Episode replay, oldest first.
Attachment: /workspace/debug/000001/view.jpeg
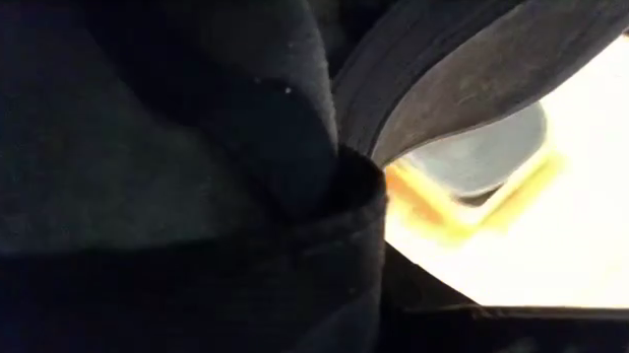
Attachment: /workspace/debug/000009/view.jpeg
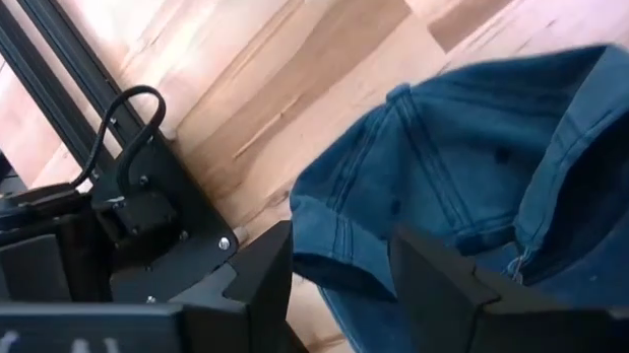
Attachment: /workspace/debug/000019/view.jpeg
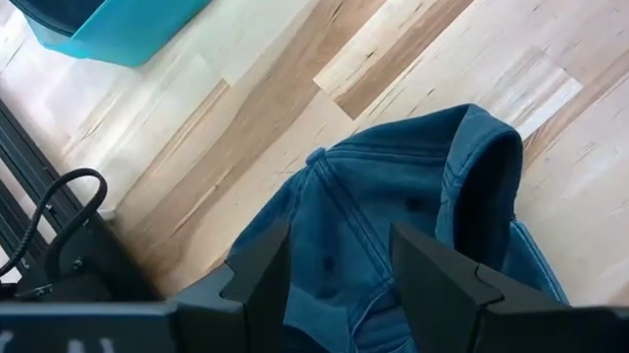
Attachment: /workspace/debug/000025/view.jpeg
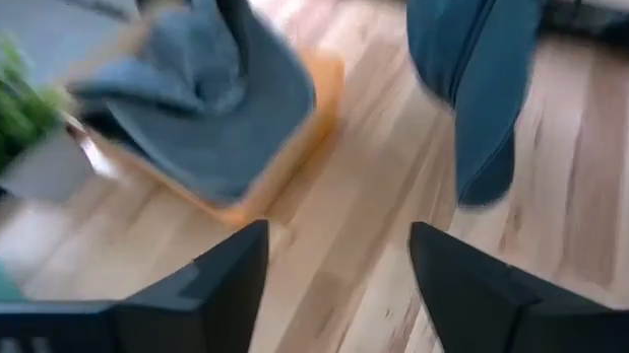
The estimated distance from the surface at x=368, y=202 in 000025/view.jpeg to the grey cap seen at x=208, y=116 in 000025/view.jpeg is 7 in.
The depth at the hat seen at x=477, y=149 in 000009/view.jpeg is 8 in.
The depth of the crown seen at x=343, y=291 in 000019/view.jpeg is 9 in.
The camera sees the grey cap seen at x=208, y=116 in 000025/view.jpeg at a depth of 13 in.
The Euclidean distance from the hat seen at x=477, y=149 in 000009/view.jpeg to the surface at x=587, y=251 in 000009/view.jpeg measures 3 in.
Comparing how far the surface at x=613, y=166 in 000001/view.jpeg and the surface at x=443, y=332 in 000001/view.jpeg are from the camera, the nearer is the surface at x=443, y=332 in 000001/view.jpeg.
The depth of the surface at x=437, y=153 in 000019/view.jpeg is 8 in.
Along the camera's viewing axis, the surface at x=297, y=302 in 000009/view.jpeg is 11 in out.
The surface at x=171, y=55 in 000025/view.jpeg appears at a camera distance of 14 in.
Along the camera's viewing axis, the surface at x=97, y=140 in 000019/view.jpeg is 11 in out.
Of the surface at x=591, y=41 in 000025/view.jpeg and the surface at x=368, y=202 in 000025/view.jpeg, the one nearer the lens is the surface at x=368, y=202 in 000025/view.jpeg.
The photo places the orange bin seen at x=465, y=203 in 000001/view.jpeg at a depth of 13 in.
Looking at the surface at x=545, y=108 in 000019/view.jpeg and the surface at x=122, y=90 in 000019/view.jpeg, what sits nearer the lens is the surface at x=545, y=108 in 000019/view.jpeg.
